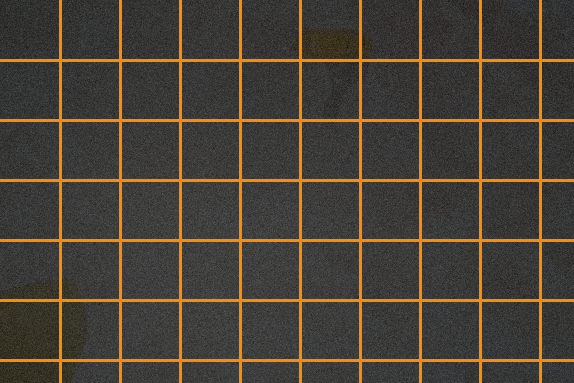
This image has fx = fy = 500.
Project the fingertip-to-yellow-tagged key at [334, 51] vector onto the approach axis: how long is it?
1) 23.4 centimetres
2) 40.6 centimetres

1)

